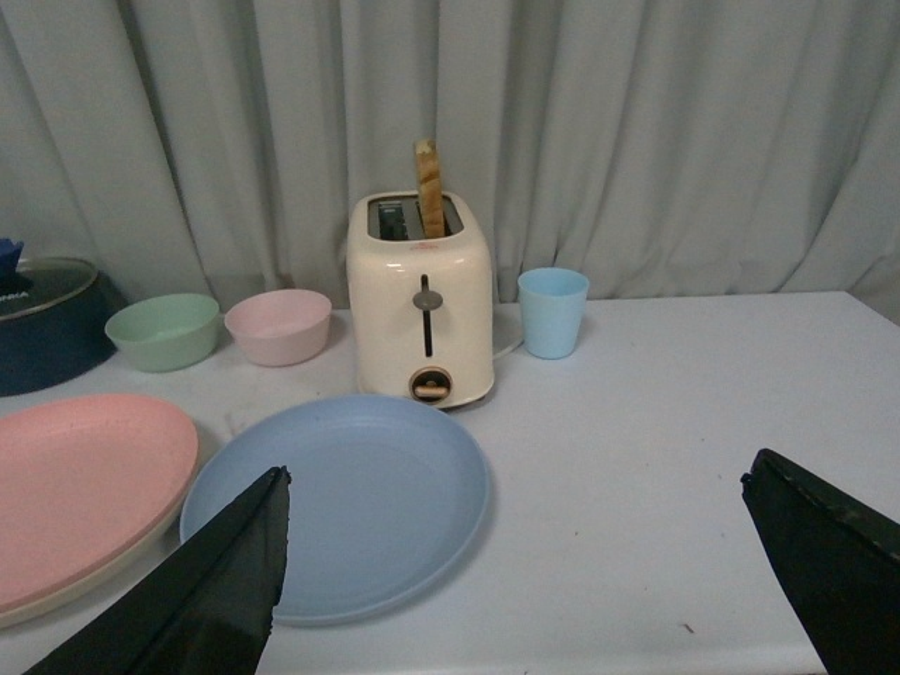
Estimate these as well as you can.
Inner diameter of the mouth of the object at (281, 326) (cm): 11.2
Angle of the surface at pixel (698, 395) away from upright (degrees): 90
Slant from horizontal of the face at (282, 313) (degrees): 53
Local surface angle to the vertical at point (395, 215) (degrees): 89
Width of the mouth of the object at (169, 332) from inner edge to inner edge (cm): 10.8
